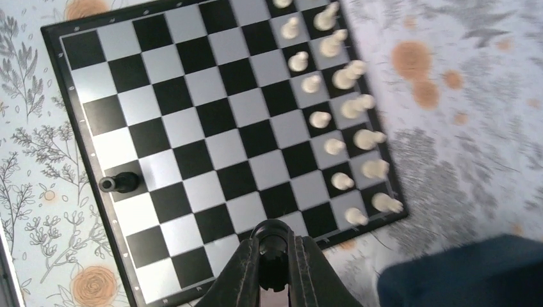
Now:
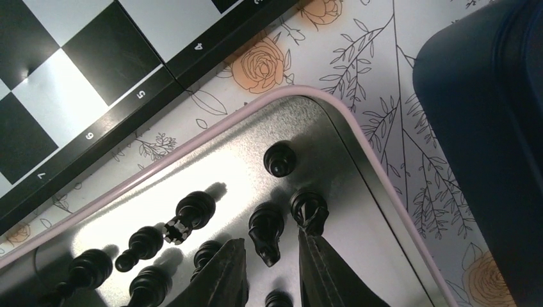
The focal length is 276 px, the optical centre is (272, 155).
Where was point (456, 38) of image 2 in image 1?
[396, 282]
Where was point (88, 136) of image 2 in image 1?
hidden
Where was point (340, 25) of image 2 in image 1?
[352, 251]
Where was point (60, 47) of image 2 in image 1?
[235, 233]
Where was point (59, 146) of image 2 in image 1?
[214, 276]
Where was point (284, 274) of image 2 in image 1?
out of view
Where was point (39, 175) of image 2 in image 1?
[197, 288]
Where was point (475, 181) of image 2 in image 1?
out of view
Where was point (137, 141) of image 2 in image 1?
hidden
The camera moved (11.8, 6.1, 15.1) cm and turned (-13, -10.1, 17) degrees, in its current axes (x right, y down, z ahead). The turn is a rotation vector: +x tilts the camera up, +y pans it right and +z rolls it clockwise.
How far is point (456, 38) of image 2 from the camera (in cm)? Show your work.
Match in image 1: (396, 282)
Lens distortion: small
Without the rotation = (396, 282) rotated by (13, 10.1, -17) degrees = (475, 173)
Shift in y = 173 - 38 = 135 px
Pixels from centre = 173 - 155 = 18 px
Depth = (focal length · move down - pixels from centre · move ahead) / shift = (276 · 6.1 - 18 · 15.1) / 135 = (1683.6 - 271.8) / 135 = 1411.8 / 135 = 10.5 cm
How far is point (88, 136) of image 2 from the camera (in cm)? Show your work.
Match in image 1: hidden, so can't triangulate
Depth by eye ≈ 12.5 cm
